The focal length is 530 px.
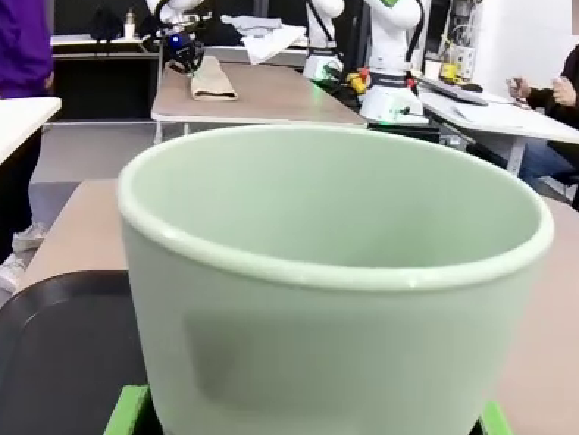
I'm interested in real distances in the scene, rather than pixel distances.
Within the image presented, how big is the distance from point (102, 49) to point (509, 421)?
3870 mm

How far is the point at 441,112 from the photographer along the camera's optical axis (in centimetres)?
169.4

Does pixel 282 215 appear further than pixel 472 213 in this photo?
Yes

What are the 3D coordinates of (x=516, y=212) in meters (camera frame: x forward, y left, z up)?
(0.104, -0.047, 0.001)

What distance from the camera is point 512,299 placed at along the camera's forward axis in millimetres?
75

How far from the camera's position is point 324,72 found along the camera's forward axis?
2211mm

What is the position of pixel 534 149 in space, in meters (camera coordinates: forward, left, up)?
(2.093, -1.038, 0.301)

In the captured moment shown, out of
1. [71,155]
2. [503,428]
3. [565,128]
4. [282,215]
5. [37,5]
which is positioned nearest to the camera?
[503,428]

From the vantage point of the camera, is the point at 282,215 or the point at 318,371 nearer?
the point at 318,371

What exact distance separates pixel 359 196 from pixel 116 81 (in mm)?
4176

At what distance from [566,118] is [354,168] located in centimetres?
236.7

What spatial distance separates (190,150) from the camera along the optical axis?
121 mm

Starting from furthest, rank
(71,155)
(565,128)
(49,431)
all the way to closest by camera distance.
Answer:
(71,155)
(565,128)
(49,431)

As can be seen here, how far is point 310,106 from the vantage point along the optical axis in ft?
5.490

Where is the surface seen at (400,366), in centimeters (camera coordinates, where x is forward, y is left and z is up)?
(7.0, -1.5, -2.0)

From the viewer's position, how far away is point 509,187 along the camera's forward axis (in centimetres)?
10.7

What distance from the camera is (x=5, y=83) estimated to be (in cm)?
154.8

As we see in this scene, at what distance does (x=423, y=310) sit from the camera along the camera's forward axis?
0.066 meters

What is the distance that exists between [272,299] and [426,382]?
0.089 ft

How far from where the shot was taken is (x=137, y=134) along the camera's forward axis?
3966 mm

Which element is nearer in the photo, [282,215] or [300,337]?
[300,337]

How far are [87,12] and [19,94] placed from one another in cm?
267.8

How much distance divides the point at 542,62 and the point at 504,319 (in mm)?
4089
